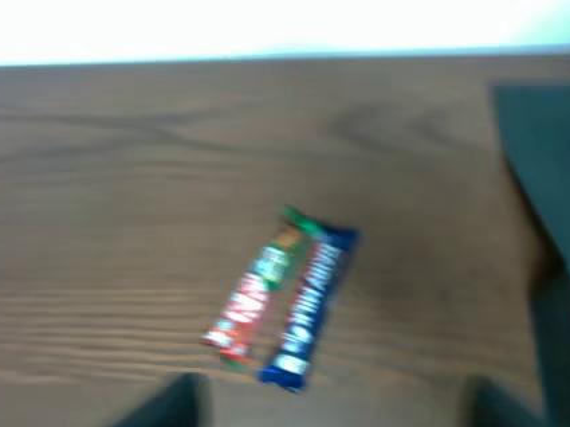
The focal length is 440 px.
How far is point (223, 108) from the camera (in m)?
0.469
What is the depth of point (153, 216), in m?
0.420
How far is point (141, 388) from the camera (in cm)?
35.8
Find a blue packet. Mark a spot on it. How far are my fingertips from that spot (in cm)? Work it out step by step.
Where the fingertips would meet: pixel (326, 396), depth: about 9.5 cm
Blue packet: pixel (283, 371), depth: about 34.0 cm
Forward = object depth - fingertip depth = 34.0 - 9.5 = 24.5 cm
Right of the fingertips: about -3.6 cm
Down from the fingertips: about 6.7 cm
Distance = sqrt(forward^2 + right^2 + down^2) = sqrt(24.5^2 + (-3.6)^2 + 6.7^2) = 25.7 cm
